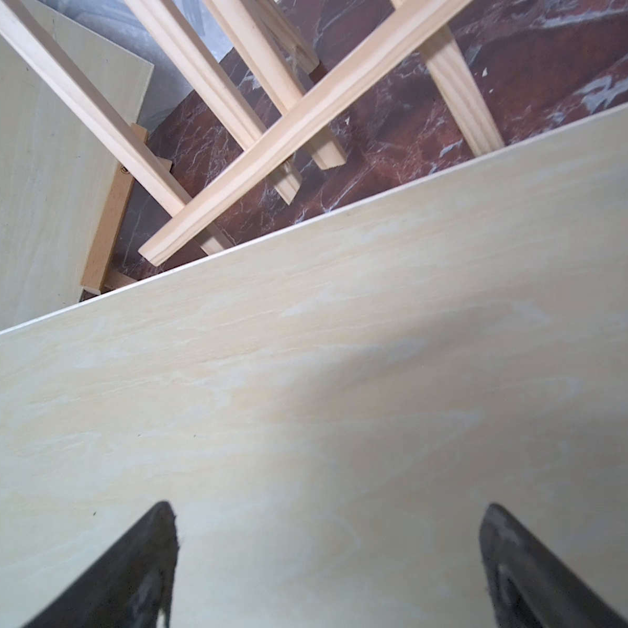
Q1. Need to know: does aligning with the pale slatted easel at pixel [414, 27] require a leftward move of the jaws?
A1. No.

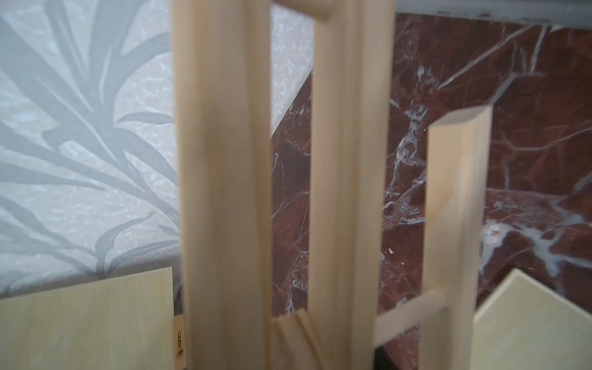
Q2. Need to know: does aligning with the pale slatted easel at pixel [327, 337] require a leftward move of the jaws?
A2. No.

